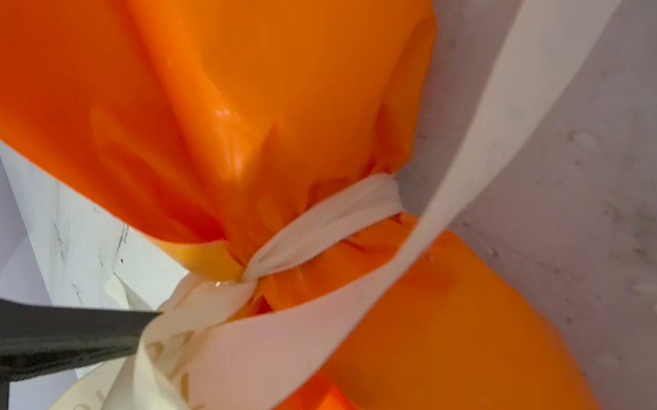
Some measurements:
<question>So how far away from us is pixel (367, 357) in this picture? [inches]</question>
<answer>Around 4.1in.</answer>
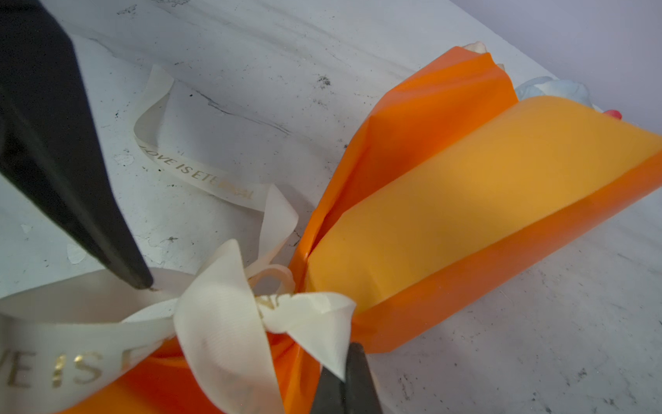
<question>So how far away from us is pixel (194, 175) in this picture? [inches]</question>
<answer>Around 9.6in.</answer>
